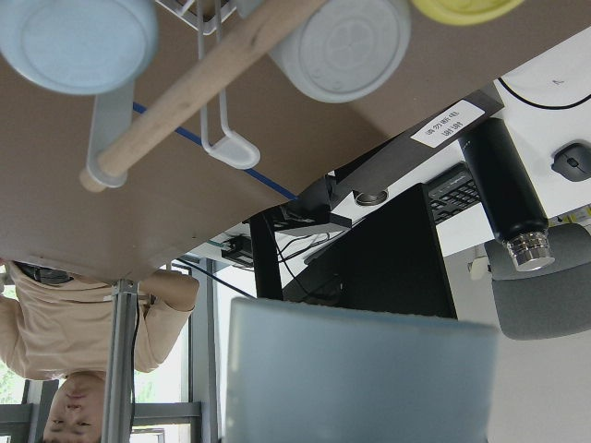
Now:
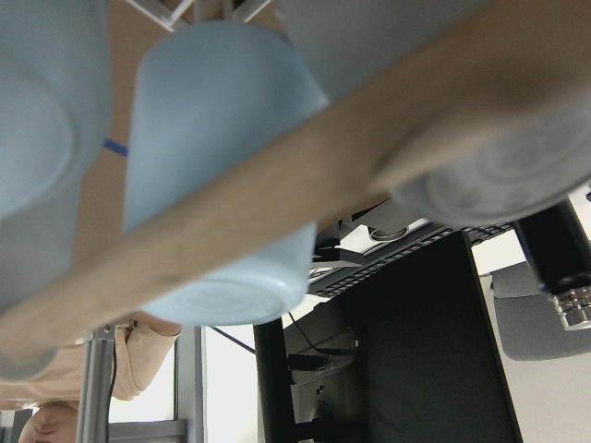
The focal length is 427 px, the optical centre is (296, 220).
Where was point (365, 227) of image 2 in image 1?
[351, 193]
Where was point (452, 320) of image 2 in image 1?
[413, 253]
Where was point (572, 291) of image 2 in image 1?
[521, 235]
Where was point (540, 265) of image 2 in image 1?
[495, 214]
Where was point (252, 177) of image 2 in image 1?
[215, 52]
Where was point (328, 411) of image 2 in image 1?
hidden
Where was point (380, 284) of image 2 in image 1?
[360, 235]
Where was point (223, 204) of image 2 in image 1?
[205, 65]
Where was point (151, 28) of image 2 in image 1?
[170, 16]
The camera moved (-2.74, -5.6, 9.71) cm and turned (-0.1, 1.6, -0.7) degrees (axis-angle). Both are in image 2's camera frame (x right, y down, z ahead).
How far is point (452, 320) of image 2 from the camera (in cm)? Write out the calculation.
In image 1: (413, 253)
Lens distortion: small
Without the rotation = (413, 253) rotated by (0.1, -1.6, 0.7) degrees = (400, 253)
Disparity in y = 253 - 320 = -67 px
Pixels from centre = 253 - 220 = 33 px
Depth = (focal length * move down - pixels from centre * move ahead) / disparity = (427 * (-5.6) - 33 * 9.71) / (-67) = (-2391.2 - 320.43) / (-67) = -2711.63 / (-67) = 40.5 cm
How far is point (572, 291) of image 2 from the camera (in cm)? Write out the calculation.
In image 1: (521, 235)
Lens distortion: small
Without the rotation = (521, 235) rotated by (0.1, -1.6, 0.7) degrees = (506, 237)
Disparity in x = 506 - 572 = -66 px
Pixels from centre = 506 - 296 = 210 px
Depth = (focal length * move right - pixels from centre * move ahead) / disparity = (427 * (-2.74) - 210 * 9.71) / (-66) = (-1169.98 - 2039.1) / (-66) = -3209.08 / (-66) = 48.6 cm
